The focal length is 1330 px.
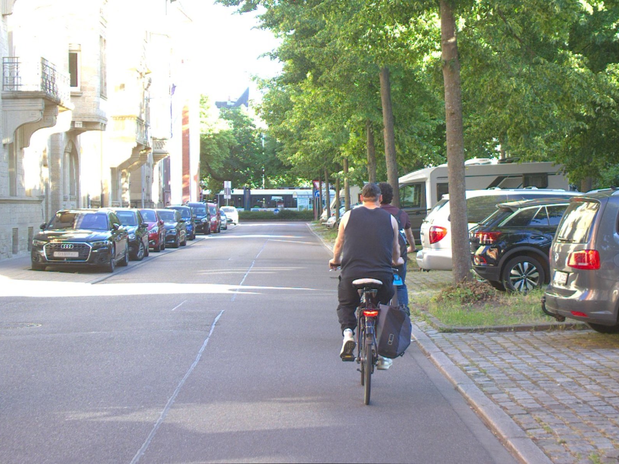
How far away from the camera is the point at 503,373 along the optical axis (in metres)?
11.9

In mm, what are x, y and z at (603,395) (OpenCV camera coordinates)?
(2326, 1285, 10527)

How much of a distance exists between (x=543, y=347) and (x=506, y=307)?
12.3 feet

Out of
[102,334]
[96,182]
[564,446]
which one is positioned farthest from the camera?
[96,182]

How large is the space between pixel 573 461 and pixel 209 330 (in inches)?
315

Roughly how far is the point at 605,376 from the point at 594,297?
224cm

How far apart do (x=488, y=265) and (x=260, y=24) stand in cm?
1197

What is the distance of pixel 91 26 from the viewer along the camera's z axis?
1805 inches

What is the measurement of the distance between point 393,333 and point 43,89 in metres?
27.5

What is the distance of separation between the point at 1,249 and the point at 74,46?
13.1m

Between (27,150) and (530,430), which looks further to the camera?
(27,150)

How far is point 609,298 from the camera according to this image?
13504mm

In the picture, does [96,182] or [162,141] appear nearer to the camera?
[96,182]

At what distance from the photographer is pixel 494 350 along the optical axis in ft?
44.7

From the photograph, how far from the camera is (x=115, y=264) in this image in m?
31.2

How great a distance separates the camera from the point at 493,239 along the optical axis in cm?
2128

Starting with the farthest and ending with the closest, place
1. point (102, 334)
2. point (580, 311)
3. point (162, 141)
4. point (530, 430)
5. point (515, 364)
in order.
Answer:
point (162, 141) > point (102, 334) > point (580, 311) > point (515, 364) > point (530, 430)

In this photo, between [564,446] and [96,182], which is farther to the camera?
[96,182]

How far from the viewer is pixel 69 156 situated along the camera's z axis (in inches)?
1772

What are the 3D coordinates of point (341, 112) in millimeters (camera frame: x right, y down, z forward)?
(1043, -3822, 42682)

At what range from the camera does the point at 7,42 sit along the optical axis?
35309 mm

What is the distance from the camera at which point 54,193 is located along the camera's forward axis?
41.1m

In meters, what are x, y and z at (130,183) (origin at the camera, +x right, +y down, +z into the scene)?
(-8.15, -2.22, 60.15)
